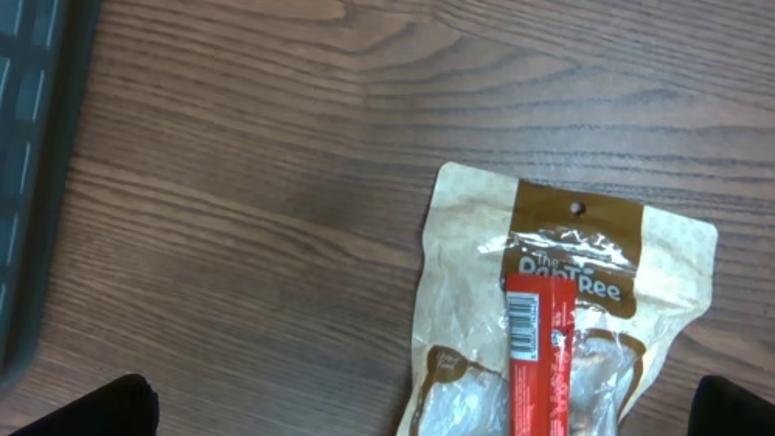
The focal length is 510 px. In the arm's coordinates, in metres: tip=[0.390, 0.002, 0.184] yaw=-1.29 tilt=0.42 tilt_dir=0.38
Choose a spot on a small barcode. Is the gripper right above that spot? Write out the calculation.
Small barcode: at (522, 301)
Spot straight below the gripper: (427, 275)
Gap right in the picture ≈ 0.047 m
Gap up in the picture ≈ -0.009 m
Picture right, in the arm's axes = (cos(yaw), sin(yaw)) = (cos(-1.29), sin(-1.29)) = (0.277, -0.961)
Picture up, in the arm's axes = (-sin(yaw), cos(yaw)) = (0.961, 0.277)
Move = gap right × picture right + gap up × picture up = 0.047 × (0.277, -0.961) + (-0.009) × (0.961, 0.277) = (0.004, -0.048) m
Target = tip + move = (0.390, 0.002) + (0.004, -0.048) = (0.394, -0.046) m
Distance to move = √(0.004² + (-0.048)²) = 0.048 m
Lined up (within 0.02 m)? 0.048 ≥ 0.02, so no
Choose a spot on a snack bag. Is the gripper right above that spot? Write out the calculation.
Snack bag: at (511, 227)
Spot straight below the gripper: (427, 275)
Gap right in the picture ≈ 0.044 m
Gap up in the picture ≈ 0.027 m
Picture right, in the arm's axes = (cos(yaw), sin(yaw)) = (cos(-1.29), sin(-1.29)) = (0.277, -0.961)
Picture up, in the arm's axes = (-sin(yaw), cos(yaw)) = (0.961, 0.277)
Move = gap right × picture right + gap up × picture up = 0.044 × (0.277, -0.961) + 0.027 × (0.961, 0.277) = (0.038, -0.035) m
Target = tip + move = (0.390, 0.002) + (0.038, -0.035) = (0.428, -0.033) m
Distance to move = √(0.038² + (-0.035)²) = 0.052 m
Lined up (within 0.02 m)? 0.052 ≥ 0.02, so no
